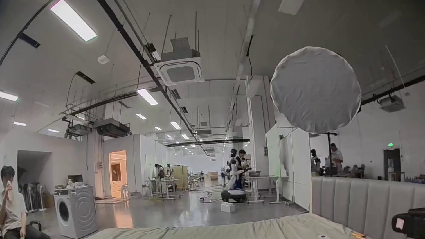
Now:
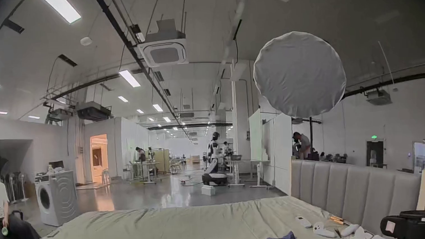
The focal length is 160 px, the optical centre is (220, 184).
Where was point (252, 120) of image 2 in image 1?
[269, 135]
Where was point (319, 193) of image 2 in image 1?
[341, 210]
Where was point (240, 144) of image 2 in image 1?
[258, 160]
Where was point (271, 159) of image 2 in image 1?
[290, 174]
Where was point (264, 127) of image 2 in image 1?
[282, 142]
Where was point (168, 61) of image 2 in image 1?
[185, 80]
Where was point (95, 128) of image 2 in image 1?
[114, 144]
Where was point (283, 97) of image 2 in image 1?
[301, 113]
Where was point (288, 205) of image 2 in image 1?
[310, 223]
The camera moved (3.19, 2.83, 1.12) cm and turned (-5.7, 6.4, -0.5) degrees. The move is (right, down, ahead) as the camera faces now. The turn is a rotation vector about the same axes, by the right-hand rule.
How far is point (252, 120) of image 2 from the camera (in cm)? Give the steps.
Same point in image 1: (269, 135)
Lens distortion: too large to triangulate
Depth ≈ 463.5 cm
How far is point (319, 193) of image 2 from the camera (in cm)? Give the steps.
Same point in image 1: (341, 210)
Lens distortion: too large to triangulate
Depth ≈ 103.7 cm
